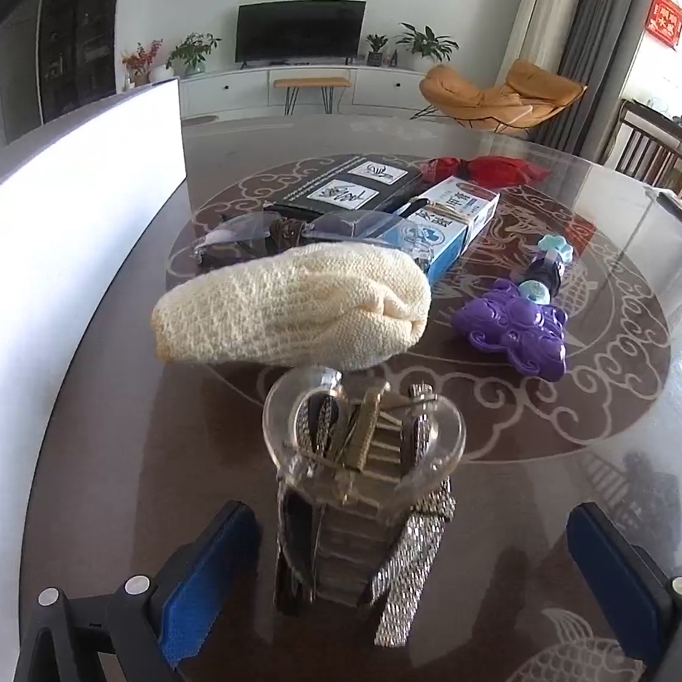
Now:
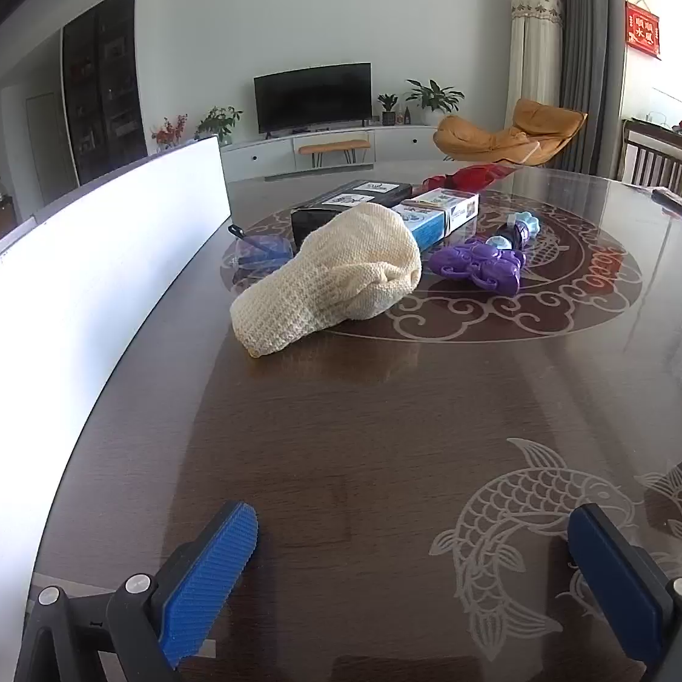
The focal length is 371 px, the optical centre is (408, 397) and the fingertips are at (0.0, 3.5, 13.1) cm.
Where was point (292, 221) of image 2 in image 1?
[265, 208]
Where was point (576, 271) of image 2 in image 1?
[609, 329]
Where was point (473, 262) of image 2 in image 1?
[510, 330]
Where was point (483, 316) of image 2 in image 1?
[516, 413]
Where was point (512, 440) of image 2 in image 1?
[546, 612]
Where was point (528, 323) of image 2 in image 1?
[566, 425]
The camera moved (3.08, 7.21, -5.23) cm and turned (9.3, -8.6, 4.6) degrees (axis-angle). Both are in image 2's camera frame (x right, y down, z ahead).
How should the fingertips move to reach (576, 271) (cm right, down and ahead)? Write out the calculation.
Match in image 1: (609, 329)
Lens distortion: noticeable, but triangulation still works here
Without the rotation = (609, 329) rotated by (-9.3, 8.6, -4.6) degrees = (678, 367)
Disparity in x = 678 - 576 = 102 px
Pixels from centre = 678 - 408 = 270 px
Depth = (focal length * move right - pixels from centre * move ahead) / disparity = (371 * 3.08 - 270 * (-5.23)) / 102 = (1142.68 - (-1412.1)) / 102 = 2554.78 / 102 = 25.0 cm
Right of the camera ≈ 12.8 cm
Down from the camera ≈ -9.6 cm
Offset = (right, down, depth) - fingertips = (12.8, -9.6, 25.0) - (0.0, 3.5, 13.1) = (12.8, -13.1, 11.9) cm
Between the fingers? no
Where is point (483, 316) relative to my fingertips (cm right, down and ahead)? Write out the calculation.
Match in image 1: (516, 413)
Lens distortion: small
Without the rotation = (516, 413) rotated by (-9.3, 8.6, -4.6) degrees = (586, 465)
Disparity in y = 465 - 316 = 149 px
Pixels from centre = 465 - 397 = 68 px
Depth = (focal length * move down - pixels from centre * move ahead) / disparity = (371 * 7.21 - 68 * (-5.23)) / 149 = (2674.91 - (-355.64)) / 149 = 3030.55 / 149 = 20.3 cm
Right of the camera ≈ 4.2 cm
Down from the camera ≈ -4.6 cm
Offset = (right, down, depth) - fingertips = (4.2, -4.6, 20.3) - (0.0, 3.5, 13.1) = (4.2, -8.1, 7.2) cm
Between the fingers? no
